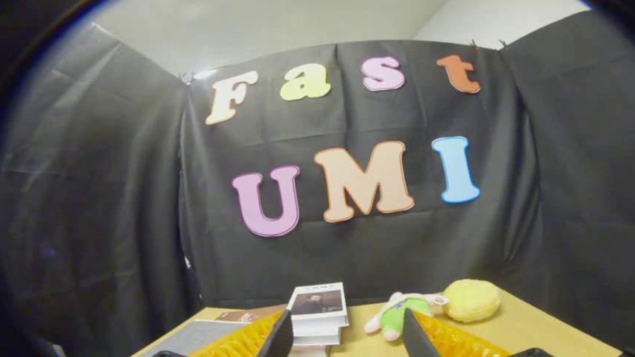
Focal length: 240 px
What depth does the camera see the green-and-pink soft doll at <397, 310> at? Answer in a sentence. From the lens, the green-and-pink soft doll at <397, 310> is about 47.4 centimeters away.
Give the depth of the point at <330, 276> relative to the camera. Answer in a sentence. In camera coordinates, the point at <330, 276> has a depth of 90.0 centimeters.
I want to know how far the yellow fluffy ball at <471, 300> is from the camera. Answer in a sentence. The range from the camera to the yellow fluffy ball at <471, 300> is 44.5 centimeters.
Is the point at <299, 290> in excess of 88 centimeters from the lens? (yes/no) No
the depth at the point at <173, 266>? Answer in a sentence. The point at <173, 266> lies at roughly 90.1 centimeters from the camera.
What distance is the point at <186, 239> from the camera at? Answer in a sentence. The point at <186, 239> sits 100.0 centimeters from the camera.
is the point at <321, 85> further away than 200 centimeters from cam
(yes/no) No
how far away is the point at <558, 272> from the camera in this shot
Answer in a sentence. Relative to the camera, the point at <558, 272> sits at a depth of 57.2 centimeters.
